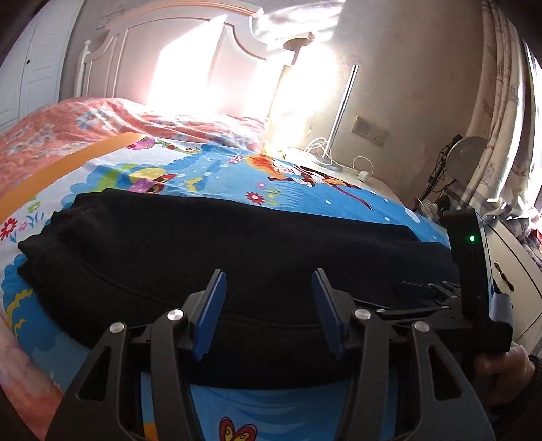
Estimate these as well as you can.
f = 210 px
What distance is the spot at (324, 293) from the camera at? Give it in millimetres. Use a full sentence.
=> The z-distance from the camera to the spot at (324, 293) is 92 mm.
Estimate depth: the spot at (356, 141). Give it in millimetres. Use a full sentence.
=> The estimated depth of the spot at (356, 141) from the camera is 866 mm.
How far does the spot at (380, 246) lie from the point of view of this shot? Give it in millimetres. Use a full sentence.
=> Along the camera's viewing axis, the spot at (380, 246) is 270 mm out.
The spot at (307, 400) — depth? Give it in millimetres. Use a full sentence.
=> From where the picture was taken, the spot at (307, 400) is about 120 mm away.
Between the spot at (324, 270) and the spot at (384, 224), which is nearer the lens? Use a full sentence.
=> From the camera's viewpoint, the closer of the spot at (384, 224) and the spot at (324, 270) is the spot at (324, 270).
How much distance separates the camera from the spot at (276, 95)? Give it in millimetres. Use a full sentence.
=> From where the picture was taken, the spot at (276, 95) is about 791 mm away.
